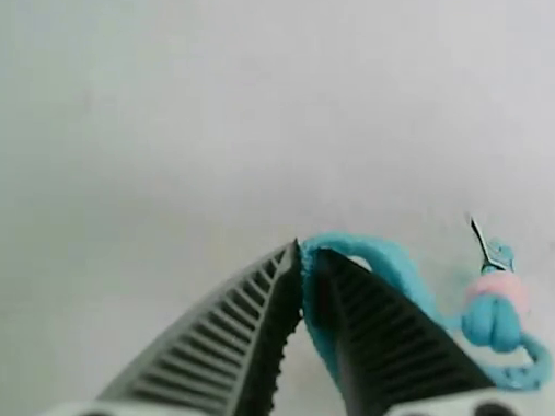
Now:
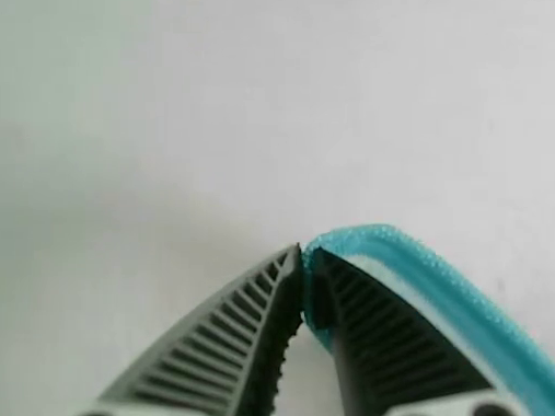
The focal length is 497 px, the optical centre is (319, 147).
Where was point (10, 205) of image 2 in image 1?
[47, 147]
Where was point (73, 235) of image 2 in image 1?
[118, 172]
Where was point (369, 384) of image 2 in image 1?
on the gripper
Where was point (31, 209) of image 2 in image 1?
[69, 149]
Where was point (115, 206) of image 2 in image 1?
[155, 136]
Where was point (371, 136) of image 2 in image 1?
[431, 22]
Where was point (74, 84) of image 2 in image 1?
[87, 6]
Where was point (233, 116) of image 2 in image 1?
[267, 20]
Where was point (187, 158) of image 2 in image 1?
[223, 75]
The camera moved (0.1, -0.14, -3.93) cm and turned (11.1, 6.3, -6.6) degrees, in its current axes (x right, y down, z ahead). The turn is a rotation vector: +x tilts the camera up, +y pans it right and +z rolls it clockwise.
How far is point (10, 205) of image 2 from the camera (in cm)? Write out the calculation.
In image 1: (47, 147)
Lens distortion: small
Corrected for the turn = (47, 147) rotated by (-11.1, -6.3, 6.6) degrees = (-37, 210)
Disparity in x = -37 − 10 = -47 px
Pixels from centre = -37 − 319 = -356 px
Depth = (focal length × move right − pixels from centre × move ahead) / disparity = (497 × 0.1 − (-356) × (-3.93)) / (-47) = (49.7 − 1399.08) / (-47) = -1349.38 / (-47) = 28.7 cm
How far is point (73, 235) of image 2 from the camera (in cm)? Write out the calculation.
In image 1: (118, 172)
Lens distortion: small
Corrected for the turn = (118, 172) rotated by (-11.1, -6.3, 6.6) degrees = (37, 246)
Disparity in x = 37 − 73 = -36 px
Pixels from centre = 37 − 319 = -282 px
Depth = (focal length × move right − pixels from centre × move ahead) / disparity = (497 × 0.1 − (-282) × (-3.93)) / (-36) = (49.7 − 1108.26) / (-36) = -1058.56 / (-36) = 29.4 cm
